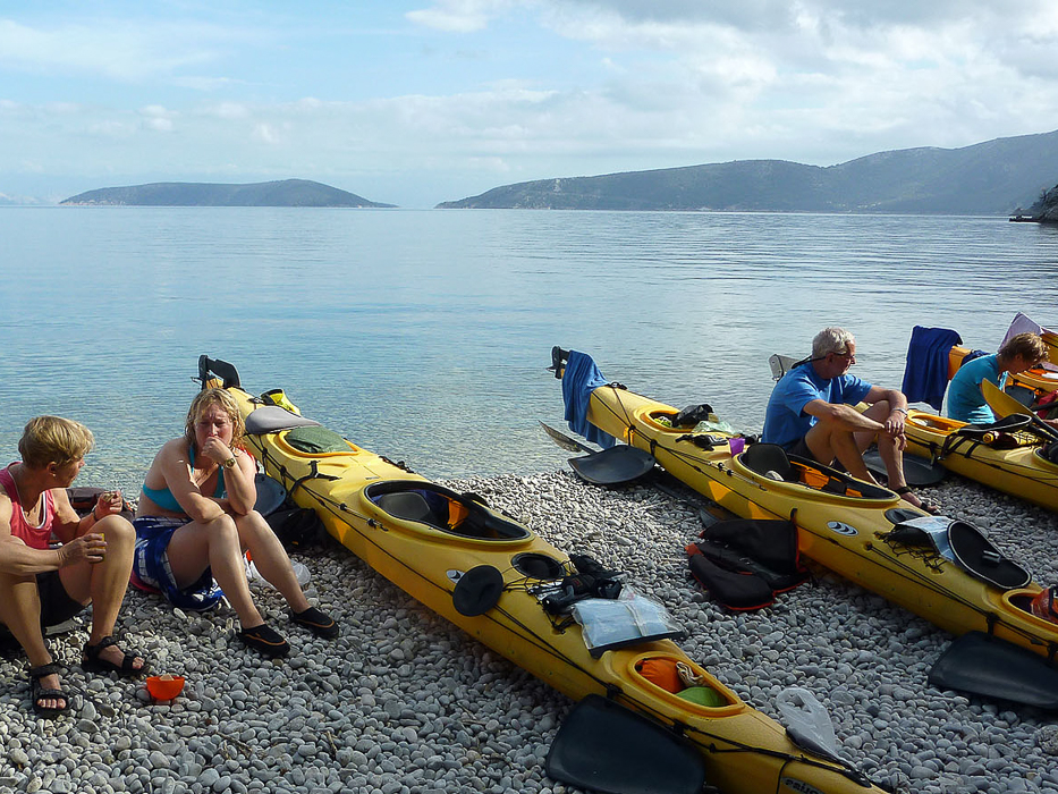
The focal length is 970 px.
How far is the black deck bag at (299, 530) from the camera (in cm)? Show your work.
Endpoints: (284, 505), (310, 547)
Real size: about 28.8 cm
Apparent size = sqrt((310 - 284)^2 + (547 - 505)^2) = 49 px
Depth = focal length * real size / apparent size = 970 * 28.8 / 49 = 570.1 cm
